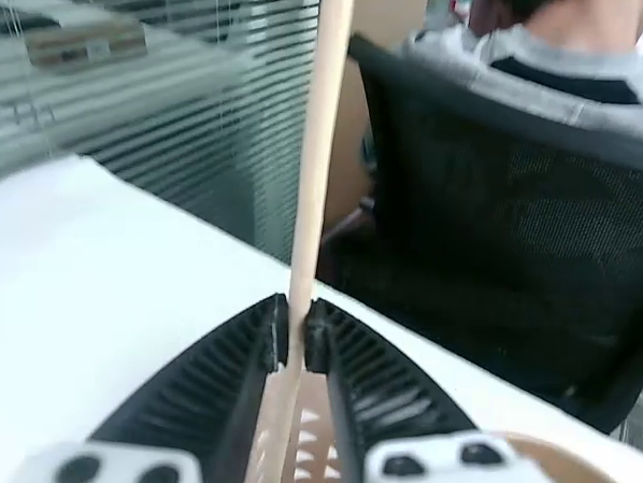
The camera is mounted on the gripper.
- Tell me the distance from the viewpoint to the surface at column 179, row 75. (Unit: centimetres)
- 77.5 centimetres
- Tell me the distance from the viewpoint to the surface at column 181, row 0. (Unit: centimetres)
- 72.9 centimetres
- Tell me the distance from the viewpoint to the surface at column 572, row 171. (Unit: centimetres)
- 45.8 centimetres
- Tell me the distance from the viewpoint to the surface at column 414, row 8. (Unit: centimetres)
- 125.8 centimetres
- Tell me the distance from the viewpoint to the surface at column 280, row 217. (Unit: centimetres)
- 111.0 centimetres
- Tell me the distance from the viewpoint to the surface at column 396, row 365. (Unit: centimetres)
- 10.2 centimetres
